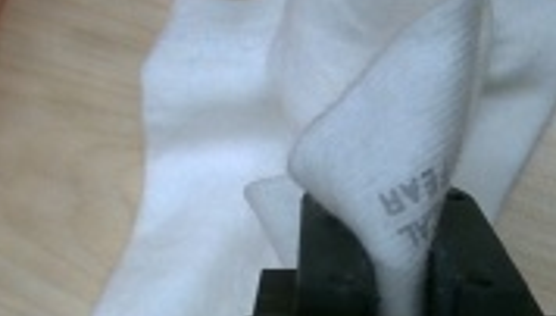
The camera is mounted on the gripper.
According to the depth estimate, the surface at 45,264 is 16.6 cm from the camera.
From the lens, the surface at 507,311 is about 7.3 cm away.
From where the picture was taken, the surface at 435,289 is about 8.0 cm away.
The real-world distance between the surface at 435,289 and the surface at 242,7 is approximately 10.0 cm.
